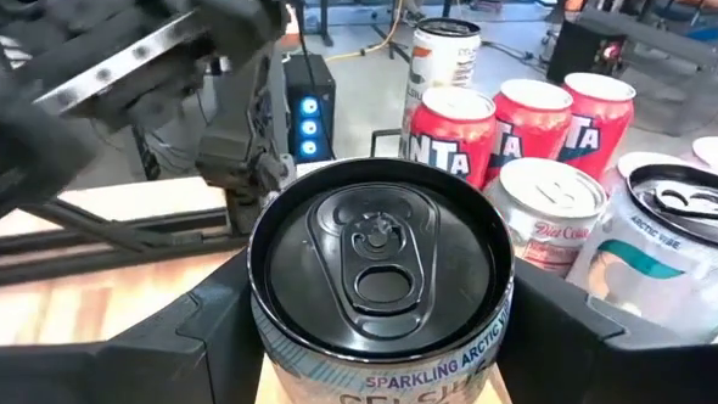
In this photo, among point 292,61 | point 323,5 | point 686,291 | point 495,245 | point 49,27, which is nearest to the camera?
point 495,245

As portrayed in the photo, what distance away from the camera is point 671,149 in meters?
2.53

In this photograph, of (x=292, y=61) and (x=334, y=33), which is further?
(x=334, y=33)

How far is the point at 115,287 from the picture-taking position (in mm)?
470

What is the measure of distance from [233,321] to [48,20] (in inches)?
7.03

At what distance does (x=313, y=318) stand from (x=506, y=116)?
28.1 cm

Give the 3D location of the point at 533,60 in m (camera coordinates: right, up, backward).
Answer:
(1.581, 1.284, -3.582)

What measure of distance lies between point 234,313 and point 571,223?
0.18m

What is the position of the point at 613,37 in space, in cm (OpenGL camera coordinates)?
(188.3, 121.7, -292.4)

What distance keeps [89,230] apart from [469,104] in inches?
17.36

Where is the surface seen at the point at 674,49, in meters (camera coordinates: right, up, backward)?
(2.193, 1.060, -2.764)

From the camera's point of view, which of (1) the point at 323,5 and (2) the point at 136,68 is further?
(1) the point at 323,5

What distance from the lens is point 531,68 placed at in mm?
3441

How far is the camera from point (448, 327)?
0.240ft

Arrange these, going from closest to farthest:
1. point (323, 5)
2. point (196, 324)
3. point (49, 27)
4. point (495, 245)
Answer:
point (196, 324) → point (495, 245) → point (49, 27) → point (323, 5)

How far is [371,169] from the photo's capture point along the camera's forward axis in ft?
0.32

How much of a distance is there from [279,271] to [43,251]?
0.57 m

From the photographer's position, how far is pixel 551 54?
357.4 cm

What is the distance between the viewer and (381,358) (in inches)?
2.75

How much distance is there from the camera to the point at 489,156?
308mm

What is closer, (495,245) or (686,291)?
(495,245)

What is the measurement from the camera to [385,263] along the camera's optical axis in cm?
7.9

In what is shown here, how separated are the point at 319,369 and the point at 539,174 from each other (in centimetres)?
19.4
